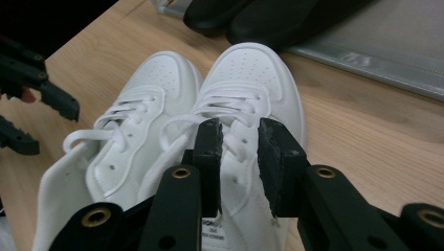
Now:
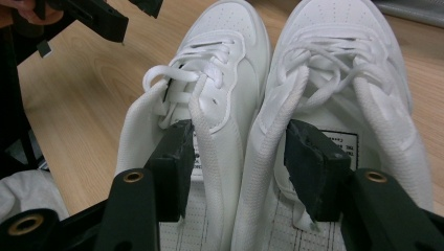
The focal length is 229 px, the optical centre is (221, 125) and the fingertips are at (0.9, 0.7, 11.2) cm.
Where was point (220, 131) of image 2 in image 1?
[116, 192]
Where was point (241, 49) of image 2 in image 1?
[159, 105]
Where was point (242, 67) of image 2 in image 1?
[158, 123]
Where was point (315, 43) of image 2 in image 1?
[212, 104]
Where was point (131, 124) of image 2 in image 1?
[46, 189]
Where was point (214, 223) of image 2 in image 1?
out of view
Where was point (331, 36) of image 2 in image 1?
[227, 95]
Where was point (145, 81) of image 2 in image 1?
[65, 144]
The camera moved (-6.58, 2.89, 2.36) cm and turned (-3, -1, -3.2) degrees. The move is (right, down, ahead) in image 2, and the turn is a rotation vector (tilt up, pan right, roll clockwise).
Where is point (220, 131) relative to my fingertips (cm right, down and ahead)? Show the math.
Same point in image 1: (116, 192)
Lens distortion: small
Corrected for the turn = (116, 192) rotated by (3, 1, 3.2) degrees = (119, 173)
Disparity in x = 119 - 220 = -101 px
Pixels from centre = 119 - 221 = -102 px
Depth = (focal length * move right - pixels from centre * move ahead) / disparity = (229 * (-6.58) - (-102) * 2.36) / (-101) = (-1506.82 - (-240.72)) / (-101) = -1266.1 / (-101) = 12.5 cm
Right of the camera = (x - centre x) * depth / focal length = (220 - 221) * 12.5 / 229 = -0.1 cm
Down from the camera = (y - centre y) * depth / focal length = (131 - 125) * 12.5 / 229 = 0.3 cm
Offset = (right, down, depth) - fingertips = (-0.1, 0.3, 12.5) - (0.9, 0.7, 11.2) = (-1.0, -0.4, 1.3) cm
Between the fingers? maybe
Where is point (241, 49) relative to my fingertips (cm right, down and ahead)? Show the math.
Same point in image 1: (159, 105)
Lens distortion: small
Corrected for the turn = (159, 105) rotated by (3, 1, 3.2) degrees = (164, 90)
Disparity in x = 164 - 241 = -77 px
Pixels from centre = 164 - 221 = -57 px
Depth = (focal length * move right - pixels from centre * move ahead) / disparity = (229 * (-6.58) - (-57) * 2.36) / (-77) = (-1506.82 - (-134.52)) / (-77) = -1372.3 / (-77) = 17.8 cm
Right of the camera = (x - centre x) * depth / focal length = (241 - 221) * 17.8 / 229 = 1.6 cm
Down from the camera = (y - centre y) * depth / focal length = (49 - 125) * 17.8 / 229 = -5.9 cm
Offset = (right, down, depth) - fingertips = (1.6, -5.9, 17.8) - (0.9, 0.7, 11.2) = (0.7, -6.6, 6.6) cm
Between the fingers? no
